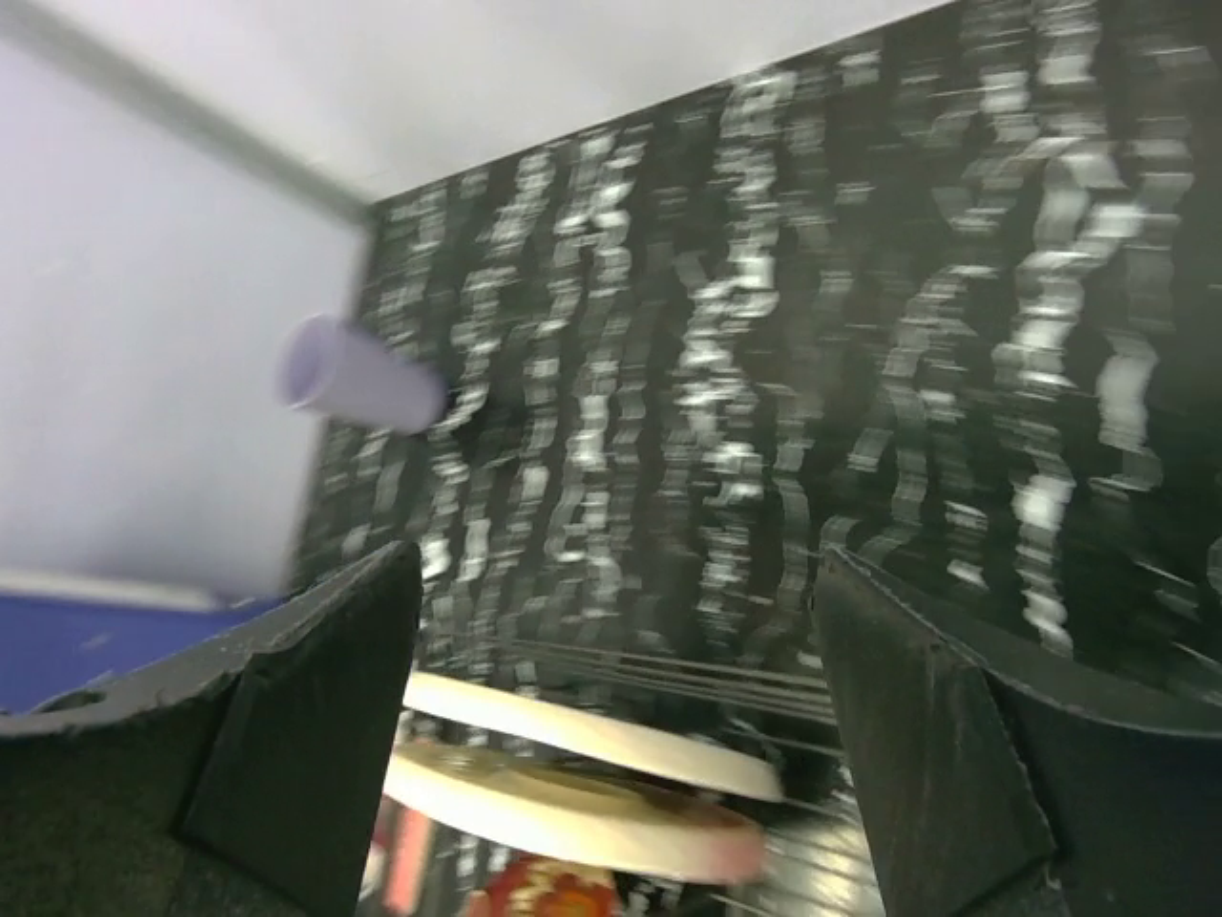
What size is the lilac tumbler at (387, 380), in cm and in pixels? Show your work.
Actual size ≈ 14.5 cm
Edge pixels: (285, 356), (445, 394)
Apparent size = √((445 - 285)² + (394 - 356)²) = 164 px
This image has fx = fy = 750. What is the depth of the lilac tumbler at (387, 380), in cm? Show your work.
Distance from the camera = focal length × actual size / apparent size = 750 × 14.5 / 164 = 66.3 cm
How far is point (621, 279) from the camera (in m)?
0.62
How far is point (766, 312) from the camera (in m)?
0.53
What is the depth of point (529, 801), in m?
0.30
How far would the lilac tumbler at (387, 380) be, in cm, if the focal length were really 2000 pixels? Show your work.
Distance from the camera = focal length × actual size / apparent size = 2000 × 14.5 / 164 = 176.8 cm
